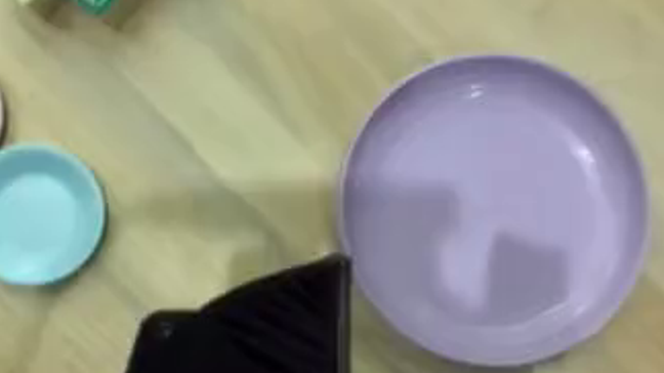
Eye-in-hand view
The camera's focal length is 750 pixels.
I need to know if the point at [546, 83] is closer than 900 mm to the camera. (Y/N)
Answer:
Y
What's the range from the camera to the point at [50, 46]? (in millimeters) No need to be exact.
Answer:
458 mm, roughly.
How far is the point at [599, 349] from me, looking through this camera? (in millimeters) No need to be exact.
Answer:
436 mm from the camera.
Depth of the point at [435, 230] from the viewer? (in millimeters) No need to be exact.
Answer:
Somewhere near 445 mm.
What's the length of the vector from the point at [33, 74] to the point at [624, 287]? (in millimeters) No need to be exact.
Answer:
That's roughly 369 mm.
Depth to the point at [624, 287], please. (in millimeters) No need to be exact.
Answer:
Estimated at 423 mm.
Estimate how far the point at [50, 46] lies from the point at [9, 330] in the physical scene. (in millimeters) No need to be exact.
Answer:
It's about 170 mm.
What's the depth of the point at [33, 74] in this frame? (in millimeters) No need to be exact.
Answer:
That's 455 mm.
